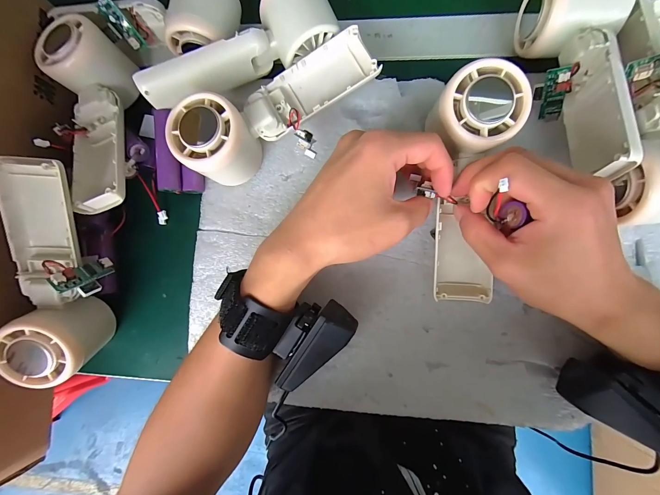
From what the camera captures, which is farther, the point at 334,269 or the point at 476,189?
the point at 334,269

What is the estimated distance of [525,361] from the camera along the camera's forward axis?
219 millimetres

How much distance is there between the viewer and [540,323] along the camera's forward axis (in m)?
0.225

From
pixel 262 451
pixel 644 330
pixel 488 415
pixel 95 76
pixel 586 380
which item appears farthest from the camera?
pixel 262 451

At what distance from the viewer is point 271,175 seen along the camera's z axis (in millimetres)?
254

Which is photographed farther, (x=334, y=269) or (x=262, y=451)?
(x=262, y=451)

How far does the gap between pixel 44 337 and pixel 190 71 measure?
0.226 m

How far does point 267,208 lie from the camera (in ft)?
0.829

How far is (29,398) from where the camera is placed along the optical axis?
24.4 centimetres

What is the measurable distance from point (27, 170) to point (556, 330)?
1.371 feet

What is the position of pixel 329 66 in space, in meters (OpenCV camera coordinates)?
(-0.001, -0.143, 0.228)

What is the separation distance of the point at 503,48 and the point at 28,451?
0.539 meters

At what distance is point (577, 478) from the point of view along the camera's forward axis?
0.861 metres

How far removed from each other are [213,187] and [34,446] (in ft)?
0.898

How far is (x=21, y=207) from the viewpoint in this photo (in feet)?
0.698

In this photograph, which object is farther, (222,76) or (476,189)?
(222,76)

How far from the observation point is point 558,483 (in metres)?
0.876

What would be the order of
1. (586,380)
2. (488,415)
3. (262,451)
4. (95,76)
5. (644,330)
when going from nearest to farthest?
1. (644,330)
2. (586,380)
3. (488,415)
4. (95,76)
5. (262,451)

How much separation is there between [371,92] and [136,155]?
21.3 centimetres

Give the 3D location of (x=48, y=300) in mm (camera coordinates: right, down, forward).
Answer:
(-212, 40, 217)

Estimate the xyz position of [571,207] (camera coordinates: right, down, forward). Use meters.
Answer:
(0.126, -0.021, 0.150)

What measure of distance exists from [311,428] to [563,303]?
13.44 inches

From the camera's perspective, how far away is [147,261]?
0.270m
